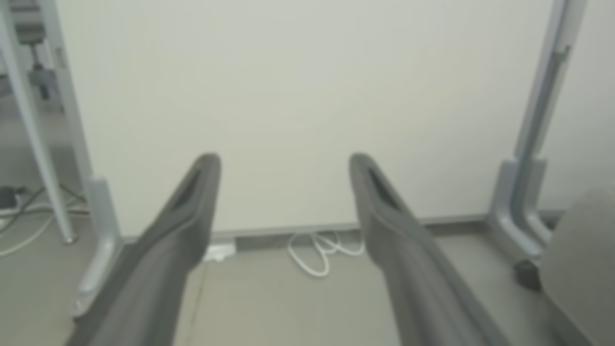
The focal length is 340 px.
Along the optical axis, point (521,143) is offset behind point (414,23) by 16.8 centimeters.
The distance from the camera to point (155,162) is 72.5 centimeters.
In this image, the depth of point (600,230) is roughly 52.6 centimeters.
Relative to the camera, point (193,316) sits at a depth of 71.0 centimeters.
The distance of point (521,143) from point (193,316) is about 83.3 centimeters.
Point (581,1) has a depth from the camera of 66.8 centimeters.
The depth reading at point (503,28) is 67.8 centimeters.
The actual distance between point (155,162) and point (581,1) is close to 95.7 centimeters.
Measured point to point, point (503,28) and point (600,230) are 41.5 centimeters apart.
